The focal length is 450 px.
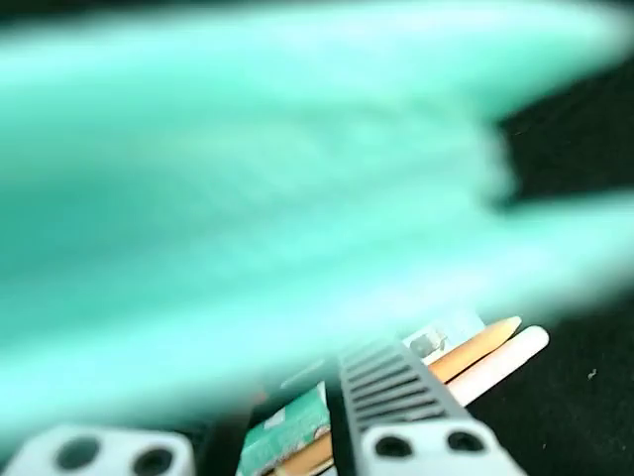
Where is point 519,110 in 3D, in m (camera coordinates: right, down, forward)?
(0.105, -0.059, 0.222)

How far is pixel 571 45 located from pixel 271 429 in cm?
23.1

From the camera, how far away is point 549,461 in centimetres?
20.6

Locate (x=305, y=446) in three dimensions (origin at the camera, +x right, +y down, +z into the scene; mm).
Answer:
(0, 89, 187)

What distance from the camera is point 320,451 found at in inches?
7.34

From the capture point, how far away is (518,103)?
22.1 centimetres

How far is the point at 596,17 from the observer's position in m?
0.23

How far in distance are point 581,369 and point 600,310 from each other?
0.03 metres

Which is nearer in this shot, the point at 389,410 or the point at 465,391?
the point at 389,410

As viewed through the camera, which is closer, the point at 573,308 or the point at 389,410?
the point at 389,410

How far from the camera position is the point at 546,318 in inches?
8.30

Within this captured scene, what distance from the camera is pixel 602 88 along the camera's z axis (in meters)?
0.22

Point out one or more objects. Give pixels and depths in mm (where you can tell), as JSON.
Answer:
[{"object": "pouch", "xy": [249, 198]}, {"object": "white pen", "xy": [517, 349], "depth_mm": 201}, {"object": "yellow pencil", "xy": [475, 342], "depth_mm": 198}]

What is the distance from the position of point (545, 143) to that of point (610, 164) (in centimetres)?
3.2

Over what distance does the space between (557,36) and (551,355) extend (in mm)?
156

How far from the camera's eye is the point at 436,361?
19.7 centimetres

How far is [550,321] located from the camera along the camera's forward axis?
21.2cm
